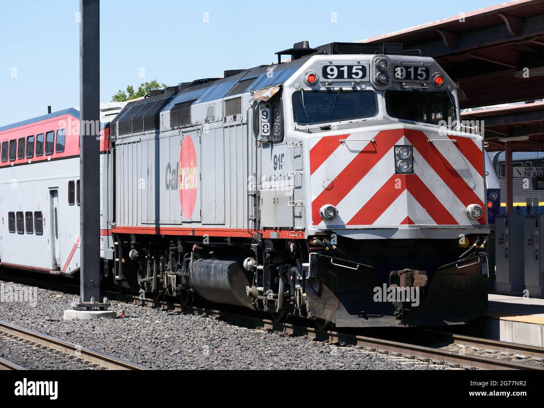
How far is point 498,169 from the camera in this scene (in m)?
36.6

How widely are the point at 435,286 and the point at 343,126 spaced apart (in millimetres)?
2733

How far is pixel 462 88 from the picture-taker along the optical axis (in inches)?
683

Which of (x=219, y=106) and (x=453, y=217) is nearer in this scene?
(x=453, y=217)

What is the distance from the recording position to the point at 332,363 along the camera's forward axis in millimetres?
9439

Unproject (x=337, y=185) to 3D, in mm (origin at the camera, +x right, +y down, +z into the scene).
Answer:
(951, -269, 10416)

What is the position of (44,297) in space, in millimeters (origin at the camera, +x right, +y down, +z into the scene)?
(-6039, 2471, 19050)

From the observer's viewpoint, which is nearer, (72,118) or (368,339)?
(368,339)

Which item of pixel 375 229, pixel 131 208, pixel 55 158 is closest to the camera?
pixel 375 229

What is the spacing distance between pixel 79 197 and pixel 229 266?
7.53m

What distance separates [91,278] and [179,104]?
3.99 meters

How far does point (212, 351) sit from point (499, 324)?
451 centimetres

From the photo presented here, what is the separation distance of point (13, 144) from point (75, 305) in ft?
33.9

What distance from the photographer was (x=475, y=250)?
1080cm

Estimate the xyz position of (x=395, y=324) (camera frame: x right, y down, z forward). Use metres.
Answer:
(1.80, 1.76, 10.48)

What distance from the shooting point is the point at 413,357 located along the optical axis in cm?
985

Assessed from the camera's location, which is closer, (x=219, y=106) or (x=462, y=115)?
(x=219, y=106)

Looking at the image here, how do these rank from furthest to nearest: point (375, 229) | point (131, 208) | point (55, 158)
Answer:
point (55, 158) > point (131, 208) > point (375, 229)

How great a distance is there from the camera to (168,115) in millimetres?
14917

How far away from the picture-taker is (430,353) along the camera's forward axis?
386 inches

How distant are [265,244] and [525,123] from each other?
36.4 ft

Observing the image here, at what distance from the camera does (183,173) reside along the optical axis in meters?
14.3

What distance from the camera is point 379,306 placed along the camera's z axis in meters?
10.5
